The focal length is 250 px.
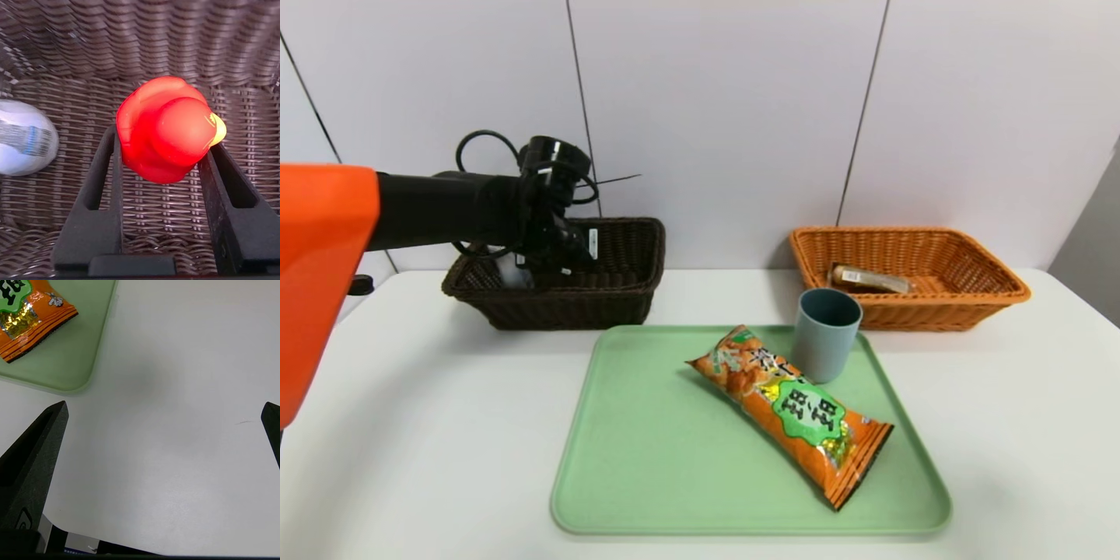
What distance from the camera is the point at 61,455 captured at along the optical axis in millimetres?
319

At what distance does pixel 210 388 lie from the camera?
32.3 centimetres

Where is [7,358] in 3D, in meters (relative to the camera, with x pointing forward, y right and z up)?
(0.308, -0.162, 0.075)

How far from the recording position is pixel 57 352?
0.32 meters

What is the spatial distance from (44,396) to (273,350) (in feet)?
0.99

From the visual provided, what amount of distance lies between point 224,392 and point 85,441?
0.19 metres

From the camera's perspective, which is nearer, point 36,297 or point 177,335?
point 36,297

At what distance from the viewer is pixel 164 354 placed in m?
0.32

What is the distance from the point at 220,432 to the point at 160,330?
0.499 feet

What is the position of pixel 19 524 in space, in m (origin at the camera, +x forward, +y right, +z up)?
(0.071, -0.034, -0.029)

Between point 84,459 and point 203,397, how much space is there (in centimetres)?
17.1

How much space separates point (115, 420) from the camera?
0.32 m

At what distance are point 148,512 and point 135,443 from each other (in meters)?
0.09

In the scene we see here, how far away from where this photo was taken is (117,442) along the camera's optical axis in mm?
320

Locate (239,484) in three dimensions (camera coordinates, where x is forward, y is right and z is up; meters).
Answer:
(0.318, 0.126, -0.082)

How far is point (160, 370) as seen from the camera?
1.060ft

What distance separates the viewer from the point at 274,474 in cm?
31.9

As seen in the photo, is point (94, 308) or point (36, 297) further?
point (94, 308)

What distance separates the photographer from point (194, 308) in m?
0.33

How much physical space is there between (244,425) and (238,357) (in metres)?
0.09
